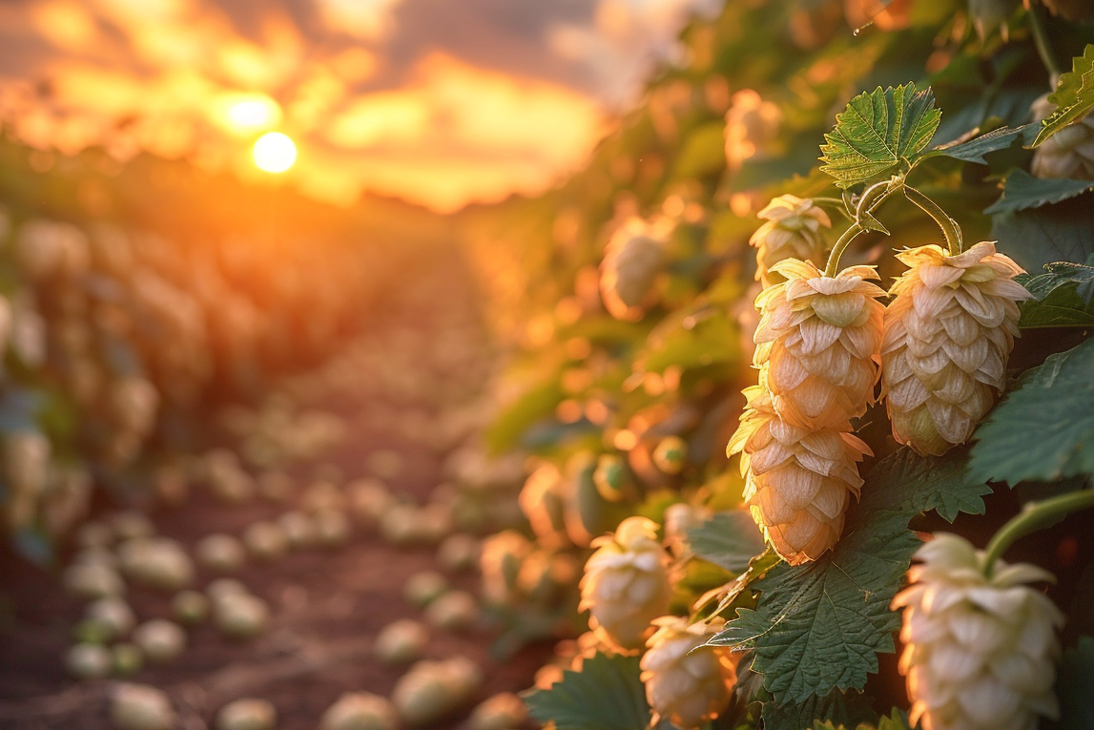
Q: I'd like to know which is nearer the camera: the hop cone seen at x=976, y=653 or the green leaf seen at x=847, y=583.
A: The hop cone.
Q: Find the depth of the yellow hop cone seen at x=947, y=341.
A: About 23.1 centimeters.
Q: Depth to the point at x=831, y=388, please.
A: About 23.9 centimeters.
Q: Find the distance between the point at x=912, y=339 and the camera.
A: About 23.4 centimeters.
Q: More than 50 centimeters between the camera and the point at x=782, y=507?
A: Nope.
